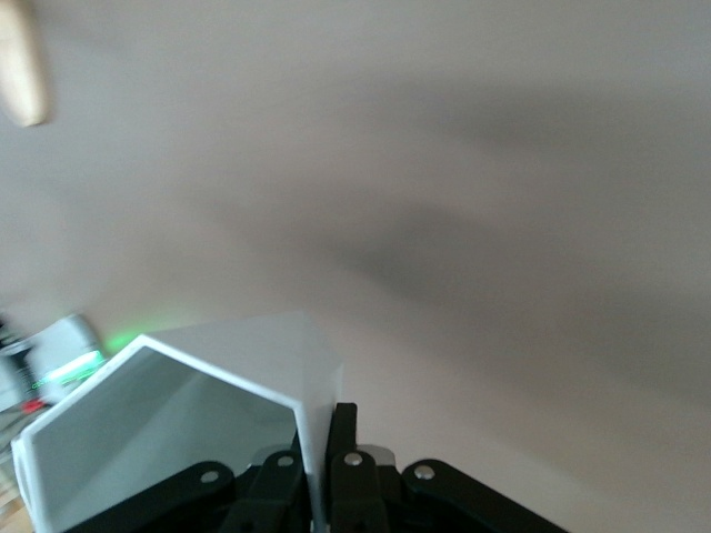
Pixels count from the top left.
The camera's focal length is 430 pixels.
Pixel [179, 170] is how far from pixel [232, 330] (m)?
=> 0.44 metres
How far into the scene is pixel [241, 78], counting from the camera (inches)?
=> 17 inches
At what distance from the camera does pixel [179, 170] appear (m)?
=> 0.55 metres
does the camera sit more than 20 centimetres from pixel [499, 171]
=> yes
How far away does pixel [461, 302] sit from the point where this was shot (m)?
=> 0.37 metres
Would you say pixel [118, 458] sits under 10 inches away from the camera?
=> yes
